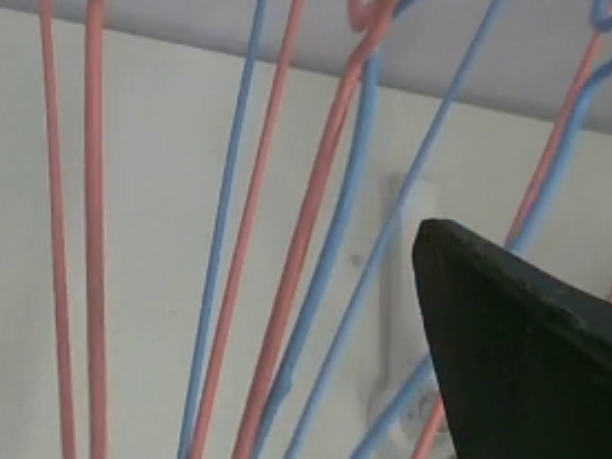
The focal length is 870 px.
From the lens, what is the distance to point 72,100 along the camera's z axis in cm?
65.2

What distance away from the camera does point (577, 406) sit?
0.328 ft

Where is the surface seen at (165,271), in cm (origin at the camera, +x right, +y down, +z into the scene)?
(-10.3, 3.0, 62.6)

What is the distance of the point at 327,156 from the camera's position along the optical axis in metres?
0.703

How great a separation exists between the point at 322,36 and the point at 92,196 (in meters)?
0.232

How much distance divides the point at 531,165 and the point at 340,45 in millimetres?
202

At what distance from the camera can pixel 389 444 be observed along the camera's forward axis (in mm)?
624

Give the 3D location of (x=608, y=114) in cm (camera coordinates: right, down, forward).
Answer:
(26.7, -10.6, 81.9)

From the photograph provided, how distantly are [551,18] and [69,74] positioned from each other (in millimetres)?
377

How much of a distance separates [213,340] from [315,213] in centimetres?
12.8

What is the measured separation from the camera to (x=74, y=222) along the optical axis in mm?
614

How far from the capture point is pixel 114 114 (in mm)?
662

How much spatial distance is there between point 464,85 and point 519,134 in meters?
0.071

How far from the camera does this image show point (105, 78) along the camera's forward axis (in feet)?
2.198

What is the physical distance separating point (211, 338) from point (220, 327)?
0.010 meters

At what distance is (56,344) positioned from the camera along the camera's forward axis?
574mm

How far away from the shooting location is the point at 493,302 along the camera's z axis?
12.2 cm

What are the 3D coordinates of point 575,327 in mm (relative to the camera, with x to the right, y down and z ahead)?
(29, 10, 104)
